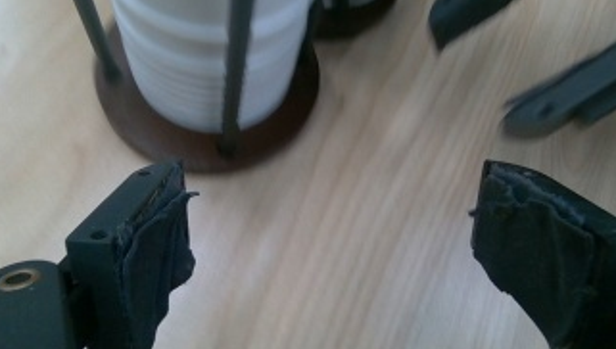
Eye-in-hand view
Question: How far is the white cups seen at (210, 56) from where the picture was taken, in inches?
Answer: 5.6in

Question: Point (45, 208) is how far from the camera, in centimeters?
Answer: 17.0cm

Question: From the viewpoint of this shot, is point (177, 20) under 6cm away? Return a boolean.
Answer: false

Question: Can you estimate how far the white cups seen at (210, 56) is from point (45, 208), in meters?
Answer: 0.098m

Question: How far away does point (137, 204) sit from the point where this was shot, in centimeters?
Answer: 7.5cm

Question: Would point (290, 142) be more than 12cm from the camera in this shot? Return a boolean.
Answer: true

